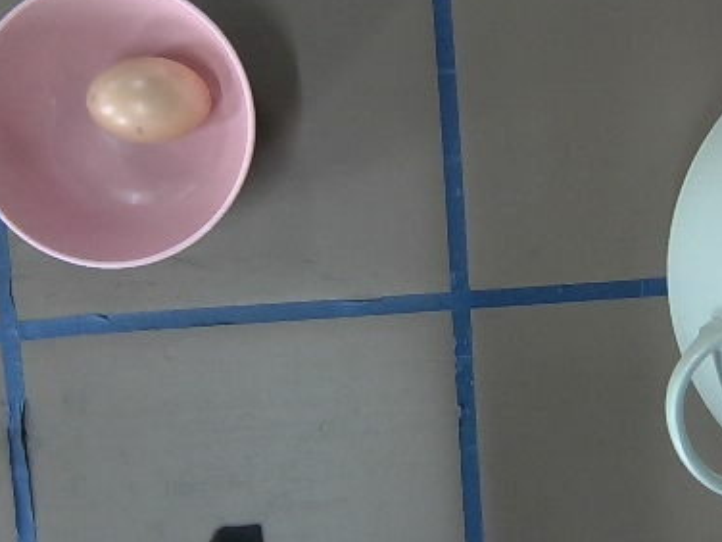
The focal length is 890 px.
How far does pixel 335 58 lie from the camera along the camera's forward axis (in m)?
0.47

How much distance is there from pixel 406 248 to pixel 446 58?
10.3 centimetres

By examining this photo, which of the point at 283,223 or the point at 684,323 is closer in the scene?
the point at 684,323

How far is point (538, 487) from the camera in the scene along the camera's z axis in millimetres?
485

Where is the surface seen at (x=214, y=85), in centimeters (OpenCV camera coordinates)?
(-7.4, -9.4, 45.5)

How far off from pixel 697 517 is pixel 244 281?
27.8 cm

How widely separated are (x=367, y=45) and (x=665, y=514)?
0.30m

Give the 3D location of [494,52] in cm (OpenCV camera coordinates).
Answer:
(7.0, -11.5, 45.8)

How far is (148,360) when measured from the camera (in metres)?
0.49

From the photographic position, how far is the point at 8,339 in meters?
0.50

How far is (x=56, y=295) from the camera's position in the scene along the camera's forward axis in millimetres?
496

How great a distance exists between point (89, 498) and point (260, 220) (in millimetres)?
178

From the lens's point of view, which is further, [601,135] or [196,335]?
[196,335]

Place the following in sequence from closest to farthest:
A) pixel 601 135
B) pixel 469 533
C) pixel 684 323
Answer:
pixel 684 323, pixel 601 135, pixel 469 533

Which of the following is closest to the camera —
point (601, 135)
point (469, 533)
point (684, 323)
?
point (684, 323)

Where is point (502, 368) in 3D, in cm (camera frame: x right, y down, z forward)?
(7.6, 5.2, 47.9)

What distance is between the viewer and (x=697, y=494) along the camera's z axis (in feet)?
1.56

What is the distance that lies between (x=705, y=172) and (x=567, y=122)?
8.4 cm

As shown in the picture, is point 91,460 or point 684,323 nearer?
point 684,323

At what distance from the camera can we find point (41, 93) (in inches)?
18.04

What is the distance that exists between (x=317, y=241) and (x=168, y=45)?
125 mm

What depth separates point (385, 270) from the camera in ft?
1.57

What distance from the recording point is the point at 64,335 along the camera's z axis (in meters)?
0.50
